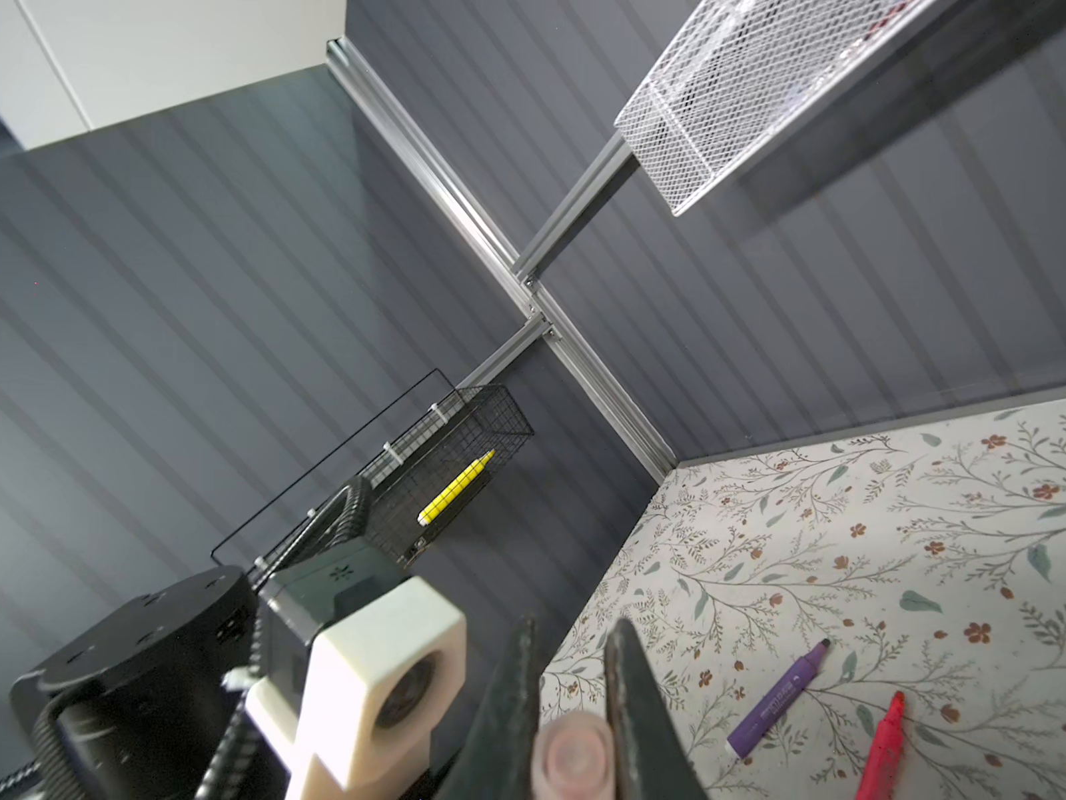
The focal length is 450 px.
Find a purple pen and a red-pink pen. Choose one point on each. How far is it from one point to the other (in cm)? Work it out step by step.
Purple pen: pixel (743, 740), depth: about 37.2 cm
Red-pink pen: pixel (885, 751), depth: about 30.0 cm
Offset in the image plane: about 8.3 cm
Depth offset = 37.2 - 30.0 = 7.2 cm
Distance = sqrt(offset in the image plane^2 + depth offset^2) = sqrt(8.3^2 + 7.2^2) = 11.0 cm
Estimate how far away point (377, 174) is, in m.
0.780
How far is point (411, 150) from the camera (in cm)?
80.2
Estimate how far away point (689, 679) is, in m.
0.469
